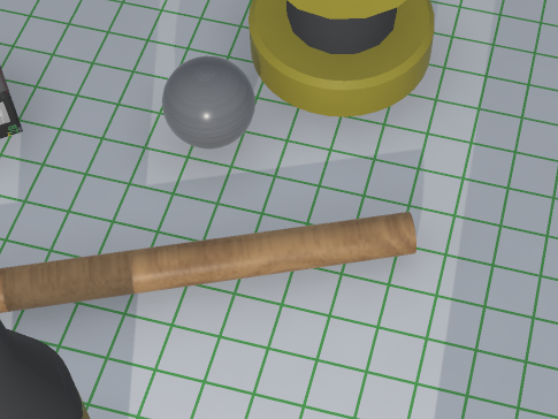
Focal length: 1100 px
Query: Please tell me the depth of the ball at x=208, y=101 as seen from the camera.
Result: 645 mm
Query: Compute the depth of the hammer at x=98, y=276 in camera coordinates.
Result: 615 mm
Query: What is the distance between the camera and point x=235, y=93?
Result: 651 mm
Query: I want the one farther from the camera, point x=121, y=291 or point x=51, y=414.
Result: Point x=121, y=291
